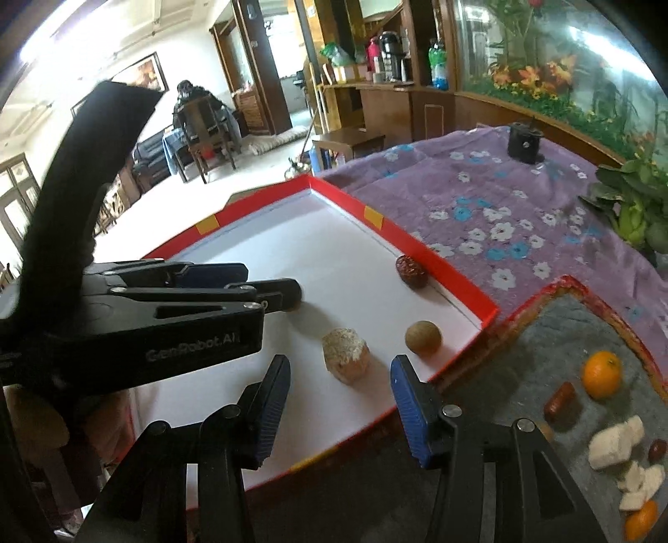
Prompt: how wide the brown fruit near x=423, y=338 is? (in cm)
Response: 2.1 centimetres

Prompt: What's the depth of the brown fruit near x=423, y=338 in this frame? (in cm)
Response: 14.3 centimetres

Prompt: i need the depth for the tray near x=300, y=229
(in cm)
Response: 25.1 centimetres

